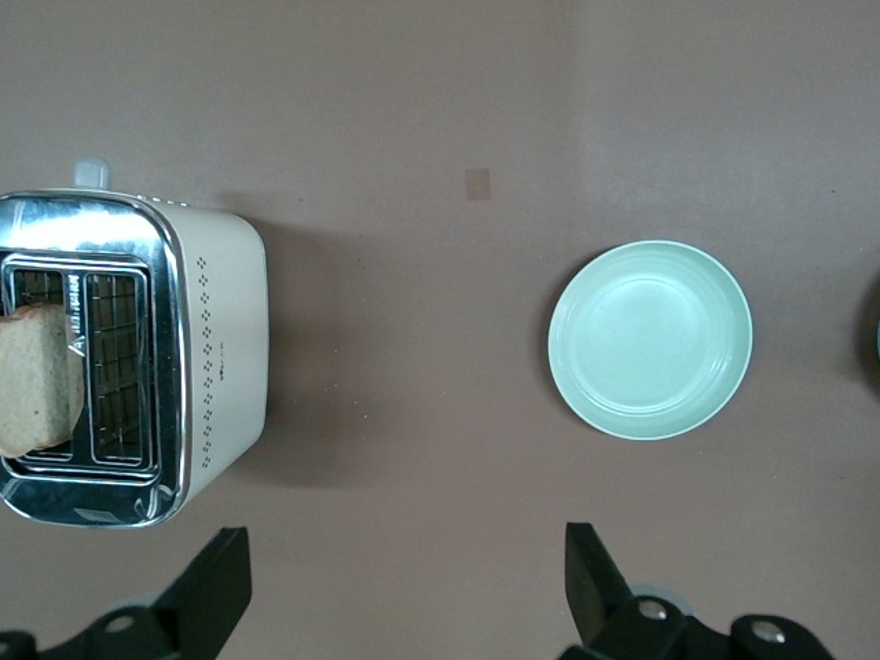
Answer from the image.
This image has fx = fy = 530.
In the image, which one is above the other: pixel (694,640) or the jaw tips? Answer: The jaw tips
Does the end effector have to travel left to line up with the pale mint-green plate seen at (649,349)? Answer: No
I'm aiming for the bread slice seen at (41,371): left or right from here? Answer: Left
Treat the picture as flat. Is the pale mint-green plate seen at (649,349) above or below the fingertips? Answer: Above
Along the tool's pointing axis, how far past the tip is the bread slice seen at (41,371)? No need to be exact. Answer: 21 cm
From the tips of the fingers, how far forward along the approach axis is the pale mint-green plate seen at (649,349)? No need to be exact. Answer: 37 cm
